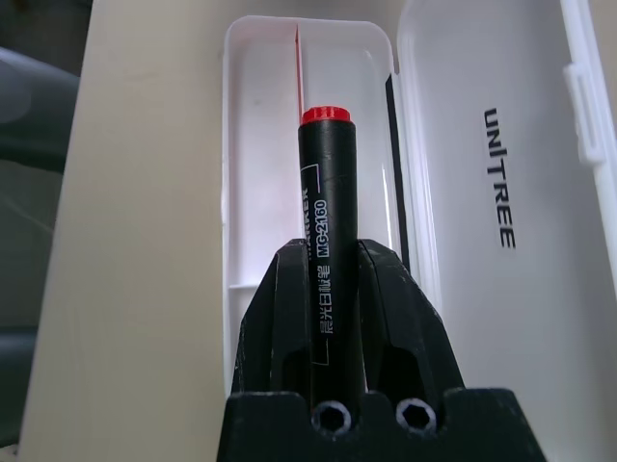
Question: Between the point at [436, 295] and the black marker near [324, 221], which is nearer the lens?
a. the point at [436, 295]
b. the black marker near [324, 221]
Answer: b

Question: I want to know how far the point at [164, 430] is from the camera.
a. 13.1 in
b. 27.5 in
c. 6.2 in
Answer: c

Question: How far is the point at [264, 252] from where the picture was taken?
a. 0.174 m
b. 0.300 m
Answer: a

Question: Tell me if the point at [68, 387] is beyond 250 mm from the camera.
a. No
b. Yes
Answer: a

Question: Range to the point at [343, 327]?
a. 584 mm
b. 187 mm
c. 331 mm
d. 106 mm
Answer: d

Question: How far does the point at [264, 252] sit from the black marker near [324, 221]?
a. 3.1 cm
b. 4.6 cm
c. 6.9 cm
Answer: c

